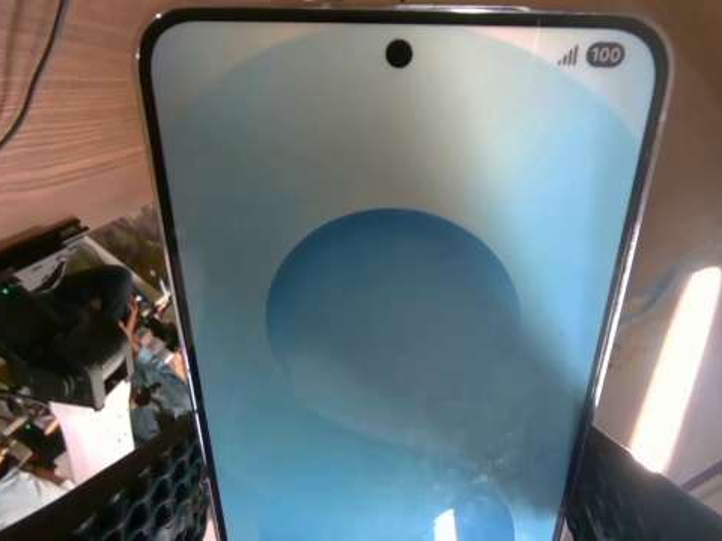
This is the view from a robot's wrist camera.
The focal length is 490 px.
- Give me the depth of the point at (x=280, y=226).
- 7.3 cm.
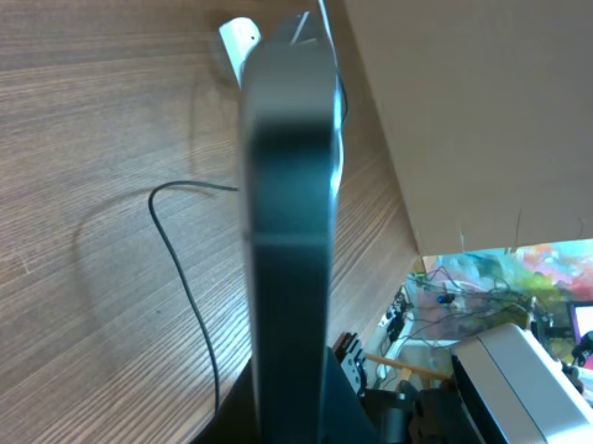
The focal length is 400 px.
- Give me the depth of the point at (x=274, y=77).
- 4.5 cm.
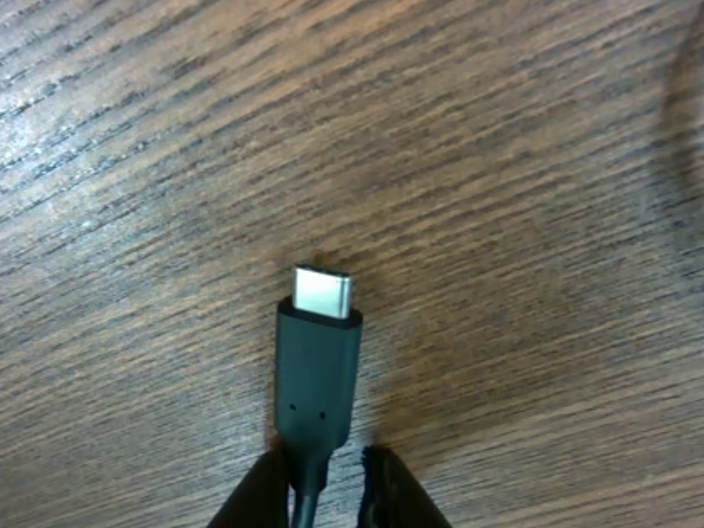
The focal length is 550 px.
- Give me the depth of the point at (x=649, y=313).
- 8.0 cm.
